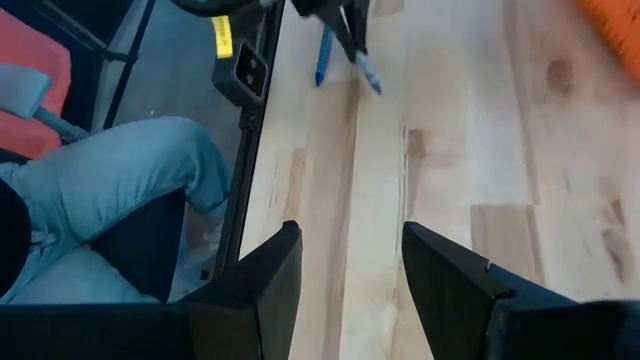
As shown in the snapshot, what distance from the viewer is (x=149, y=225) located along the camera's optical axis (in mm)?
686

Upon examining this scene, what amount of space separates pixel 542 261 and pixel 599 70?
0.147 meters

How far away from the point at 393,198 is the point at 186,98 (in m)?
1.605

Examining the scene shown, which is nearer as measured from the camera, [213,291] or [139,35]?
[213,291]

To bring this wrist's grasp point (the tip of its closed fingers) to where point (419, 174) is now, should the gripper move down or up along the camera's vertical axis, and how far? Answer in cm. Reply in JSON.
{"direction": "up", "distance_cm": 2.3}

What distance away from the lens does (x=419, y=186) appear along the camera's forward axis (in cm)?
24.7

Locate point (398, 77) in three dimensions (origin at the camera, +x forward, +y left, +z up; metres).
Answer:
(0.286, -0.064, 0.090)

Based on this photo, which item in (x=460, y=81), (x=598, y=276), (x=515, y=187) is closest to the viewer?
(x=598, y=276)

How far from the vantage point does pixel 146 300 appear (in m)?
0.612

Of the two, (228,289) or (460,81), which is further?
(460,81)

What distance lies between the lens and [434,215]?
0.777 feet

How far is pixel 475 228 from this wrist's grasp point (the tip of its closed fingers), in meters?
0.149

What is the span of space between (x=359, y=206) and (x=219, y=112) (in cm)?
138.5

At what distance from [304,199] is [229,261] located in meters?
0.083

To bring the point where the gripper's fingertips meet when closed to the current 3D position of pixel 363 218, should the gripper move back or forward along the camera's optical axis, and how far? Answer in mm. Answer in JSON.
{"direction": "forward", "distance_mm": 144}

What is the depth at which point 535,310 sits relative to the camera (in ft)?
0.166

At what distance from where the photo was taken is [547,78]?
24.3cm

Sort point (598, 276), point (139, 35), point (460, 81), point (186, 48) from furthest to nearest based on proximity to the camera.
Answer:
1. point (139, 35)
2. point (186, 48)
3. point (460, 81)
4. point (598, 276)

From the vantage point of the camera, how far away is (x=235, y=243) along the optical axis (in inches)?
11.04

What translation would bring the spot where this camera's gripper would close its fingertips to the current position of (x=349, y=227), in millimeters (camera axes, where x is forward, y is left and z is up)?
(145, -8, -19)

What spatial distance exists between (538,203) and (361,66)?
0.182m

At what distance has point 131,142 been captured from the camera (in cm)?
66.4

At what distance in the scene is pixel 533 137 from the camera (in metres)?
0.232

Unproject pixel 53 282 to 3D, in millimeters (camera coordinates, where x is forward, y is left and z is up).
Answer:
(586, 499, -188)

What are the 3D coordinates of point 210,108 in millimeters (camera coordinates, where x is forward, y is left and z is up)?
(1527, 547, 338)

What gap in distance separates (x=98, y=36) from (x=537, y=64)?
2.383m

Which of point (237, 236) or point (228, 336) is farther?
point (237, 236)
